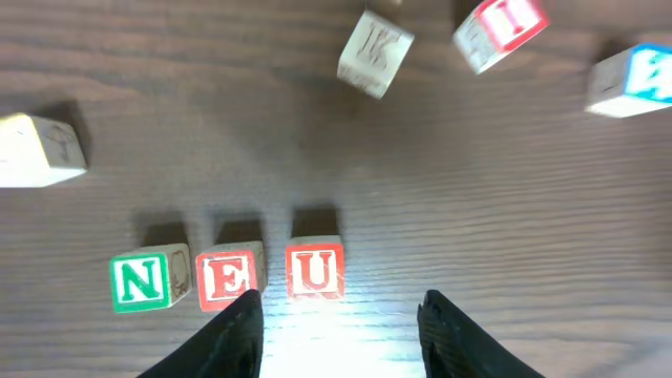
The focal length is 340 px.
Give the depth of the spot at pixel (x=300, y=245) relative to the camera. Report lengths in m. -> 0.182
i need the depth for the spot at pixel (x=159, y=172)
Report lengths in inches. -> 8.1
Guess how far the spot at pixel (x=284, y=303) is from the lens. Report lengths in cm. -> 20.9
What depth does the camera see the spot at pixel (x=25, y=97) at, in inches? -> 7.9
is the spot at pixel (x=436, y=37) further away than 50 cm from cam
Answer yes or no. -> no
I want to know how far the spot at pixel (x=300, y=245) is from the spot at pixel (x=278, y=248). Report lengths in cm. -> 3.2
